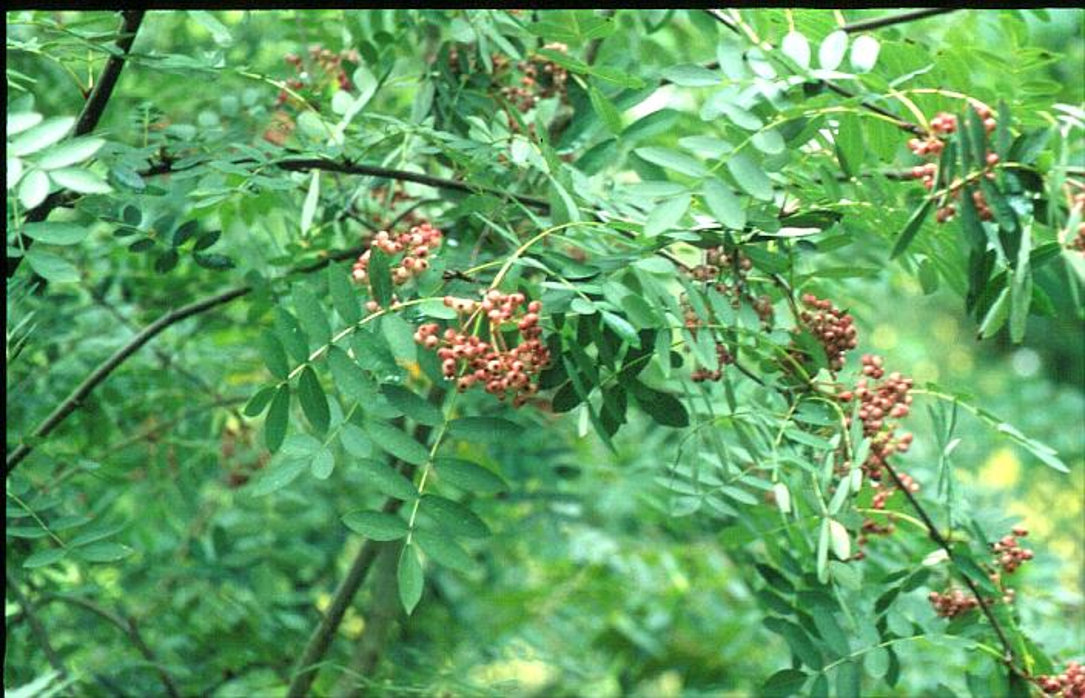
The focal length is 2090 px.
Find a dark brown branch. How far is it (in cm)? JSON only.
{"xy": [88, 117], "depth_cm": 110.3}
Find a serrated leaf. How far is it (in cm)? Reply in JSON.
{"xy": [484, 429], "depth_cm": 105.1}
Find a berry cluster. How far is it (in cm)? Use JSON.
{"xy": [493, 352], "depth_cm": 97.1}
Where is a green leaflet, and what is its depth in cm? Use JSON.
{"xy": [313, 399], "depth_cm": 101.5}
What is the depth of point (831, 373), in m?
1.064
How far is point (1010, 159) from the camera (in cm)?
92.3
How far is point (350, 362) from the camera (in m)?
0.992
